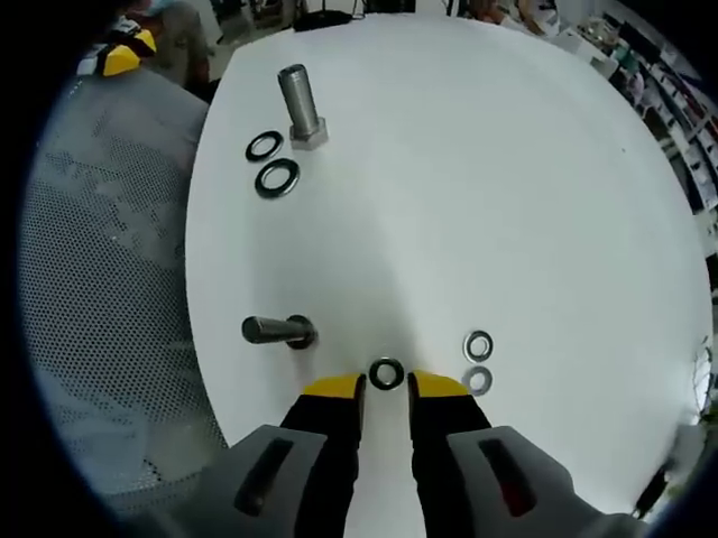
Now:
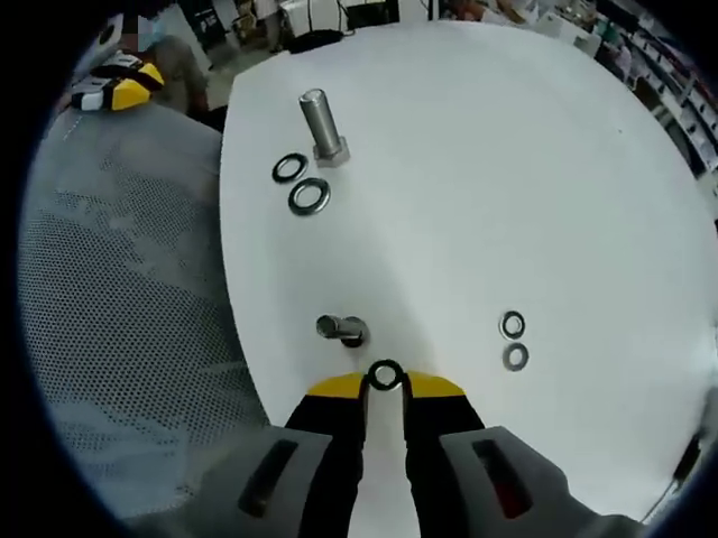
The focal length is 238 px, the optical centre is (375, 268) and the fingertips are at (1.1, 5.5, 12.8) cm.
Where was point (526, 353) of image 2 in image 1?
[489, 377]
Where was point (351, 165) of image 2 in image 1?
[328, 148]
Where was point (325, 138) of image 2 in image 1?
[302, 117]
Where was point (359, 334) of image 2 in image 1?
[305, 335]
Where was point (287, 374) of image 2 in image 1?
[232, 364]
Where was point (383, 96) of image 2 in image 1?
[376, 82]
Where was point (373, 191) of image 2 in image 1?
[345, 178]
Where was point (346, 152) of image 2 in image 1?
[323, 134]
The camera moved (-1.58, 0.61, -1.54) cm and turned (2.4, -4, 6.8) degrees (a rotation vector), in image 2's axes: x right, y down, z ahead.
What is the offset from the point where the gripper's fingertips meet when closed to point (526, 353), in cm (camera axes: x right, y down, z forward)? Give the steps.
In image 1: (489, 377)
Lens distortion: noticeable, but triangulation still works here
With the camera's turn undone = (489, 377) rotated by (-2.4, 4, -6.8) degrees = (526, 378)
Shift in y = 378 − 353 = 25 px
Pixels from centre = 378 − 268 = 110 px
Depth = (focal length × move down − pixels from centre × move ahead) / shift = (238 × 0.61 − 110 × (-1.54)) / 25 = (145.18 − (-169.4)) / 25 = 314.58 / 25 = 12.6 cm
Right of the camera ≈ 9.9 cm
Down from the camera ≈ 5.6 cm
From the fingertips = (right, down, depth) − fingertips = (9.9, 5.6, 12.6) − (1.1, 5.5, 12.8) = (8.8, 0.1, -0.2) cm
Between the fingers? no
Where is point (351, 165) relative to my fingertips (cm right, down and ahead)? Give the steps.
In image 1: (328, 148)
Lens distortion: too large to triangulate
Depth ≈ 18.9 cm
Right of the camera ≈ -2.0 cm
Down from the camera ≈ -8.8 cm
From the fingertips = (right, down, depth) − fingertips = (-2.0, -8.8, 18.9) − (1.1, 5.5, 12.8) = (-3.1, -14.3, 6.1) cm
Between the fingers? no
